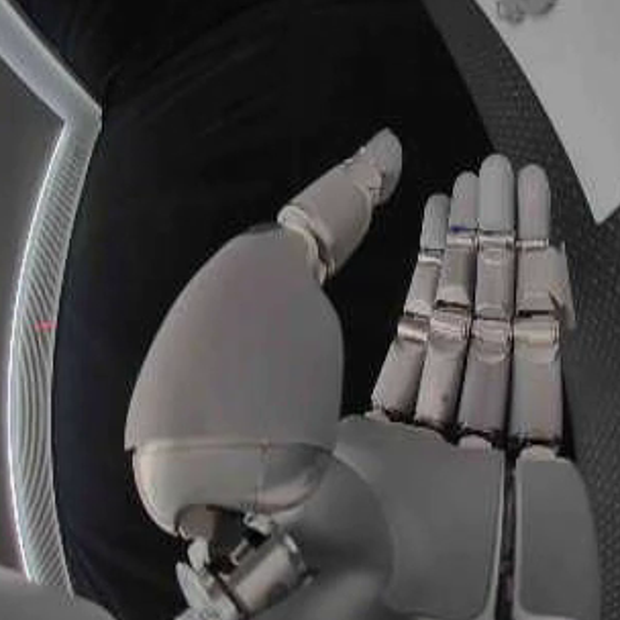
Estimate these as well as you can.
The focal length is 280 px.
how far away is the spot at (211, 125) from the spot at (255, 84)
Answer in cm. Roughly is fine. 23 cm
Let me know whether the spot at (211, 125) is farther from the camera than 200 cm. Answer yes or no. No
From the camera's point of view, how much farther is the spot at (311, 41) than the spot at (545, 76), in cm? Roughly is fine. 82 cm
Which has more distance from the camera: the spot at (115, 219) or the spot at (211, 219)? The spot at (115, 219)
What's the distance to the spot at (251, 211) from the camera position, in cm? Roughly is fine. 88 cm
